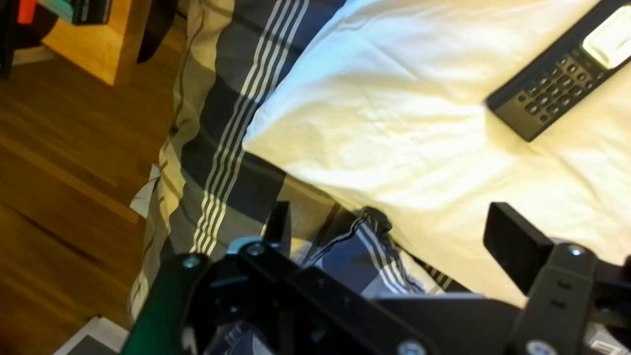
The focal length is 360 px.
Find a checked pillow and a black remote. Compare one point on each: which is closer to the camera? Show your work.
Checked pillow: pixel (353, 259), depth ≈ 42.4 cm
Black remote: pixel (566, 68), depth ≈ 29.1 cm
Comparison: 29.1 < 42.4
Closer: black remote
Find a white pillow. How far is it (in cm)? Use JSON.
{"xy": [414, 123], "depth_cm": 34.7}
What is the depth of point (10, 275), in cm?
196.1
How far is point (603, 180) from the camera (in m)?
0.324
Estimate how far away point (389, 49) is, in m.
0.326
